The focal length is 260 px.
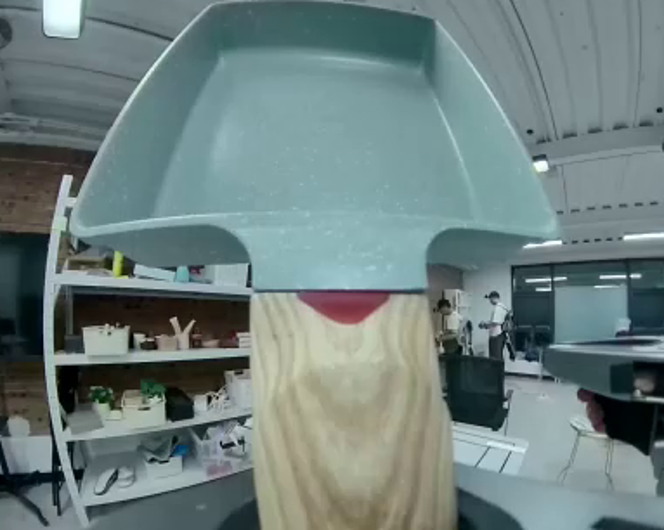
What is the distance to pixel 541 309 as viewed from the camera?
15.315 feet

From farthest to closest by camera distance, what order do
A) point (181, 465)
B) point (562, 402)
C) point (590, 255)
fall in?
point (590, 255) > point (562, 402) > point (181, 465)

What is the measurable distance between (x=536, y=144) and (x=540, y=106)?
528 millimetres

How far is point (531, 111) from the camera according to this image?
1737mm

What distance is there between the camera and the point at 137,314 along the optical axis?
1.837 meters

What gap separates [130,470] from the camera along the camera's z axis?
119.0 centimetres

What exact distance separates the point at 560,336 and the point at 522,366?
1.088m

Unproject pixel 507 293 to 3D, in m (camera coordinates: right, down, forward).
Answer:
(3.884, 0.509, 5.104)

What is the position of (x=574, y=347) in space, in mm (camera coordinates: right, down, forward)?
(190, 56, 150)

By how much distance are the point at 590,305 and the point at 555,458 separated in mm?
3994

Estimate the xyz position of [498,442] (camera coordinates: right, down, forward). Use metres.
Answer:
(0.621, 0.639, 0.713)

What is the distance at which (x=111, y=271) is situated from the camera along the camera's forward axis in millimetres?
1441

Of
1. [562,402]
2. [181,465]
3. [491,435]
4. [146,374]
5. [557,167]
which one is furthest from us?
[562,402]

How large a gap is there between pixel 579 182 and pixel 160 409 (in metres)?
4.573

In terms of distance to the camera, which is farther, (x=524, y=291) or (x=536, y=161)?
(x=524, y=291)

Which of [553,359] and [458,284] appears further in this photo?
[458,284]

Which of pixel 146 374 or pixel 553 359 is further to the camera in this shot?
pixel 146 374

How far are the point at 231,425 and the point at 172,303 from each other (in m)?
1.117

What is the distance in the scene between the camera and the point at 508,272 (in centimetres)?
517.0

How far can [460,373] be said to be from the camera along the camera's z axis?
1821 millimetres

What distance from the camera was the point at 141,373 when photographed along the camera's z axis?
5.666 ft

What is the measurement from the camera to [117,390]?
1.571 m

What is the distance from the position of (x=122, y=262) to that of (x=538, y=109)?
3218mm
